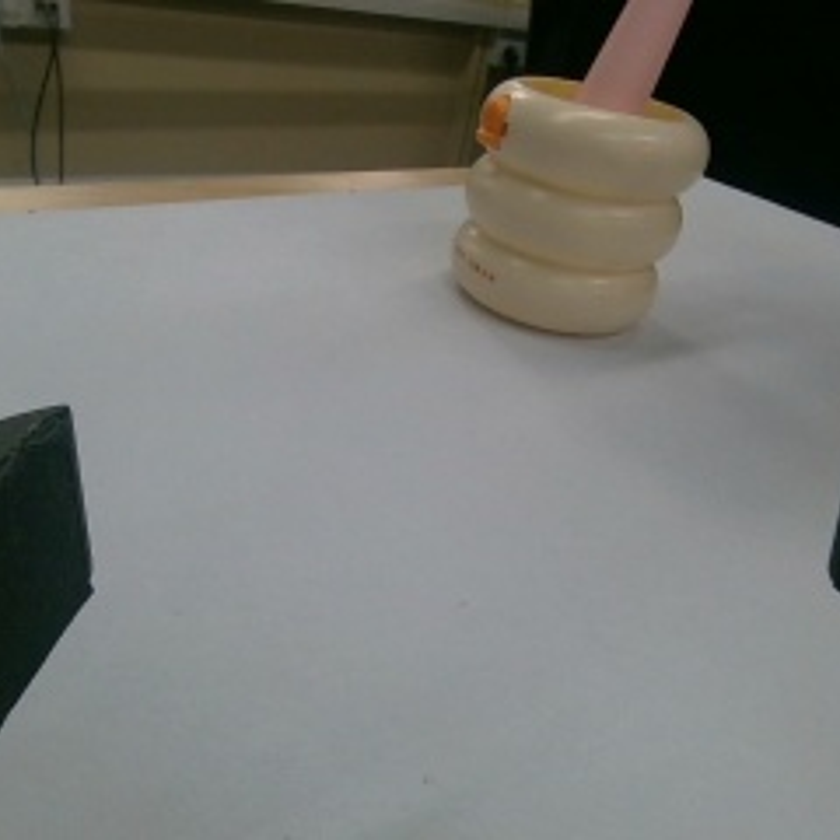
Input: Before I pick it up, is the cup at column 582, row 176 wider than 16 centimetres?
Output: No.
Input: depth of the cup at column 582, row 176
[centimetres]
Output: 31.6 centimetres.
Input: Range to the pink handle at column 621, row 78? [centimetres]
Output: 32.5 centimetres.
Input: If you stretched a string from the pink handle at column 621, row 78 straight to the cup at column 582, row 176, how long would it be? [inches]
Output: 2.0 inches.
